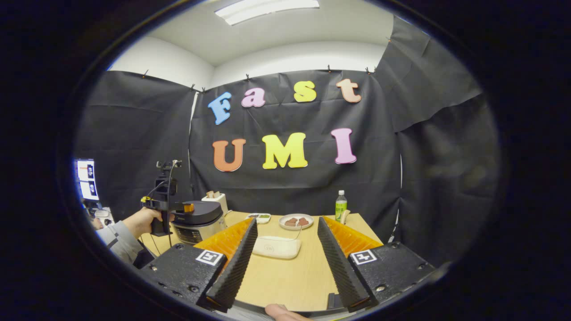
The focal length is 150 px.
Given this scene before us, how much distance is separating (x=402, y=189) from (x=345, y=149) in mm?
579

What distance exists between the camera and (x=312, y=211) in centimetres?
101.7

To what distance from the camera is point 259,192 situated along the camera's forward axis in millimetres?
1083

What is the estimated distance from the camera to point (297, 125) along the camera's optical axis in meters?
1.088

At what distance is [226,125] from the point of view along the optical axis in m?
1.156

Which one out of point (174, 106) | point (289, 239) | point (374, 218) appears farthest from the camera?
point (174, 106)

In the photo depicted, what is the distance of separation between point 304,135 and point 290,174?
0.356 meters

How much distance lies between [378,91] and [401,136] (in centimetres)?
52.5

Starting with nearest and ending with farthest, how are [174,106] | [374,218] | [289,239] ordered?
1. [289,239]
2. [374,218]
3. [174,106]

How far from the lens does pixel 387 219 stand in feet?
2.683

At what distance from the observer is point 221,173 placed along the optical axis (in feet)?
3.665

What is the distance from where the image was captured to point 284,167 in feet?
3.550

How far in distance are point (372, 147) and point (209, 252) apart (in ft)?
3.673

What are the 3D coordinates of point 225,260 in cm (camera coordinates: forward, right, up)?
(6.4, -3.6, -6.8)

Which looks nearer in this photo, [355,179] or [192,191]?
[355,179]

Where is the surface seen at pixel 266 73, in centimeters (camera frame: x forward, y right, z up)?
(111.8, -15.8, 100.3)

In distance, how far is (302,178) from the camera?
41.24 inches

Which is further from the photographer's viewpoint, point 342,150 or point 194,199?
point 194,199

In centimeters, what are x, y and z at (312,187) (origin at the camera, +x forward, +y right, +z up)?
(102.4, 22.2, -19.1)

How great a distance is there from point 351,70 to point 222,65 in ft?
7.070

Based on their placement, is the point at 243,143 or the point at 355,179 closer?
the point at 355,179

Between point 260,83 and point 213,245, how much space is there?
55.31 inches

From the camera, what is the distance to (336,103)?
39.37 inches
